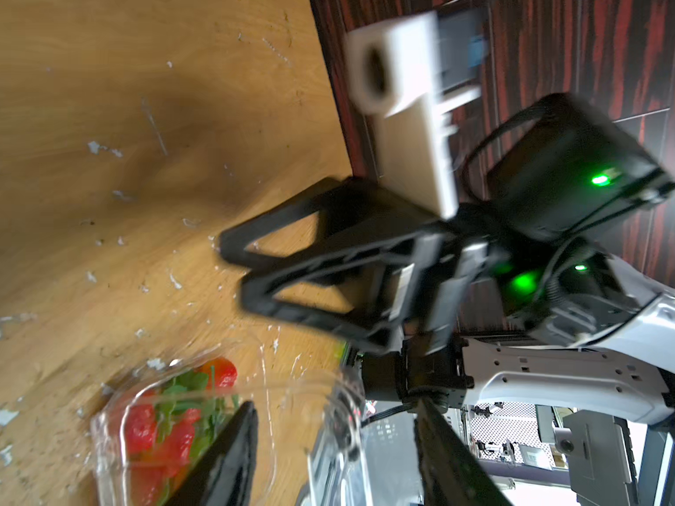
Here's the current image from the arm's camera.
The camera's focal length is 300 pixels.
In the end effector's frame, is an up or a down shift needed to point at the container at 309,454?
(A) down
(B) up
A
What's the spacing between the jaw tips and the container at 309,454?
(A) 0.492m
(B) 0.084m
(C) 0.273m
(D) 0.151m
C
